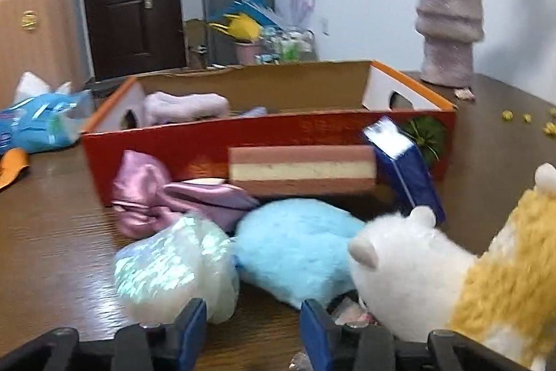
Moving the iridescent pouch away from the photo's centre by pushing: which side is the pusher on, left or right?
right

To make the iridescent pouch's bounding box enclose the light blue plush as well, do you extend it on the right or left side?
right

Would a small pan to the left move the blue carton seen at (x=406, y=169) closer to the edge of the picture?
yes

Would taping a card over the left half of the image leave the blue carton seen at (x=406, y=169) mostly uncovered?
yes

